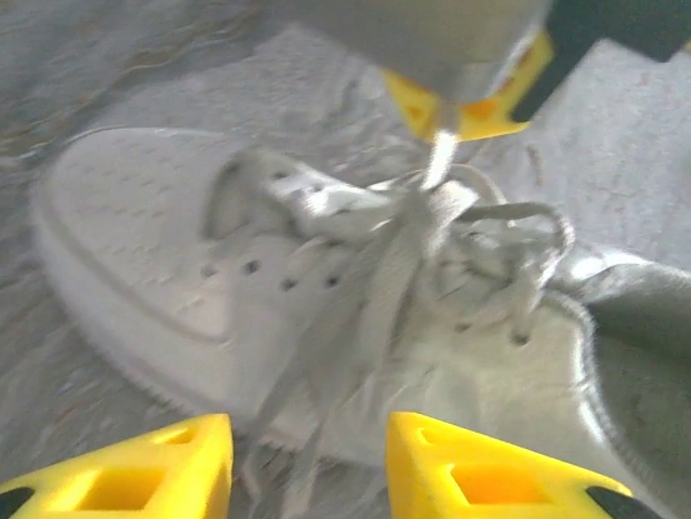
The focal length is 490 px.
How far must the end effector move forward until its tips are level with the shoe seen at (274, 294)?
Measured along the approach axis, the fingertips are short of the shoe seen at (274, 294) by 58 millimetres.
Tell me the sideways distance I'd have to cover to line up with the shoe seen at (274, 294).
The sideways correction needed to align the end effector with the shoe seen at (274, 294) is 10 millimetres to the left.
